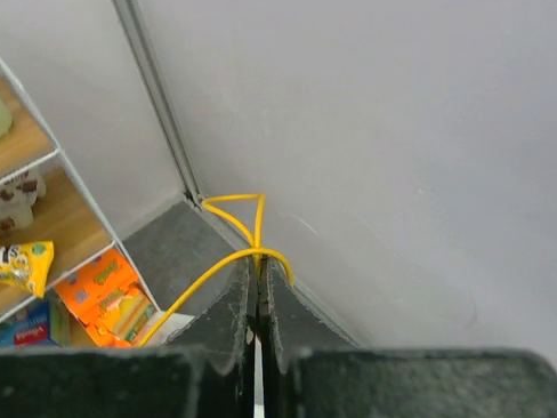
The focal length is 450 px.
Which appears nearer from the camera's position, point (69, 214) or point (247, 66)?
point (247, 66)

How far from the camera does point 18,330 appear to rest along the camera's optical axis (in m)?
0.683

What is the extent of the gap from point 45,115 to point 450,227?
615mm

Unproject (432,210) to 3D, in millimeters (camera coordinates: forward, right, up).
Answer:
(411, 140, -2)

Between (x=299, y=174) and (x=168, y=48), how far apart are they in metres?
0.292

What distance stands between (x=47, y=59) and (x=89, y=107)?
0.102 metres

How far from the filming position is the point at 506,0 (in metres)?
0.255

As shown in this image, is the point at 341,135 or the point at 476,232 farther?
the point at 341,135

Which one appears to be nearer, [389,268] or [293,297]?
[293,297]

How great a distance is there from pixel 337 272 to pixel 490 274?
28.0 centimetres

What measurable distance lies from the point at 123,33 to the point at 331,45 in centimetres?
44.9

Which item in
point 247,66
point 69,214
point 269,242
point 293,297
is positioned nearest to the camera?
point 293,297

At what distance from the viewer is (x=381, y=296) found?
23.16 inches

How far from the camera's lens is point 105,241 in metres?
0.557

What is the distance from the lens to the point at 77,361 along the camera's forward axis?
0.033m

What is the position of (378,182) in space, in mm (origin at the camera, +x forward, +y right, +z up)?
(450, 99, 27)

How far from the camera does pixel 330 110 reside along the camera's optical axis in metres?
0.443

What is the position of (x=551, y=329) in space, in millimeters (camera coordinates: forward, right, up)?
(379, 230, -102)

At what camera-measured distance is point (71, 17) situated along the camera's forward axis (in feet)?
2.091

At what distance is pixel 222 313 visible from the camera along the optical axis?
97 millimetres

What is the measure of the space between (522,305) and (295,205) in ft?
1.061

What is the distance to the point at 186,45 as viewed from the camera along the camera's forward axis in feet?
2.008

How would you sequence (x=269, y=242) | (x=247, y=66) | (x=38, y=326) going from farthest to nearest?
(x=269, y=242) → (x=38, y=326) → (x=247, y=66)
